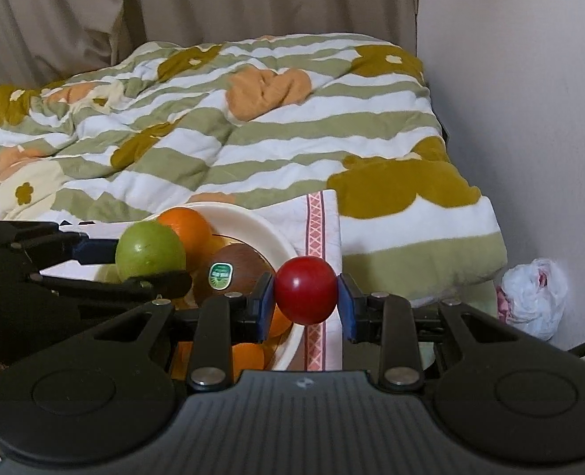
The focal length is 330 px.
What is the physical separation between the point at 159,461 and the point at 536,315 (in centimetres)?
64.6

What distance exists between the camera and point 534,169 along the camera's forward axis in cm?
52.8

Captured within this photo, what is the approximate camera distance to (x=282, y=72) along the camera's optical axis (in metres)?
0.87

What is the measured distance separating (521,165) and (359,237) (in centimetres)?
45.1

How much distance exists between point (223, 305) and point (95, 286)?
0.303ft

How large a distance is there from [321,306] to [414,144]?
0.55m

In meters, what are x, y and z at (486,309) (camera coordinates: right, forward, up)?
(0.325, 0.484, -0.131)

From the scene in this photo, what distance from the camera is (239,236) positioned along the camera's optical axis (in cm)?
30.1

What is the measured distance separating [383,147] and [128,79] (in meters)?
0.89

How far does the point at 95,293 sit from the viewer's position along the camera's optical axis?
0.14 metres

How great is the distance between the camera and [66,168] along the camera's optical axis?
2.304 feet

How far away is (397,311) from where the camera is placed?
91mm

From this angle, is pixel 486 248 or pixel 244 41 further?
pixel 244 41

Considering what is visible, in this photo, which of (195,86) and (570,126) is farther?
(195,86)

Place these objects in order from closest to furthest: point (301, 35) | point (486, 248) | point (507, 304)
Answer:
point (486, 248) → point (507, 304) → point (301, 35)

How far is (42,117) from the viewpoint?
829 millimetres

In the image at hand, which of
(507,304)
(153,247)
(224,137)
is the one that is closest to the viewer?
(153,247)

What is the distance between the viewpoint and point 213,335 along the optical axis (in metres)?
0.08

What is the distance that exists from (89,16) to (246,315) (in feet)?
4.61

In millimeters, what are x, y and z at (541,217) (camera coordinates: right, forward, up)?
(499, 525, 25)

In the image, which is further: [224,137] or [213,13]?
[213,13]

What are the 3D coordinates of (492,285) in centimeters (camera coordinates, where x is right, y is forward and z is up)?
(34.4, 49.4, -9.2)

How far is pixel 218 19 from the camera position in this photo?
1.10 meters
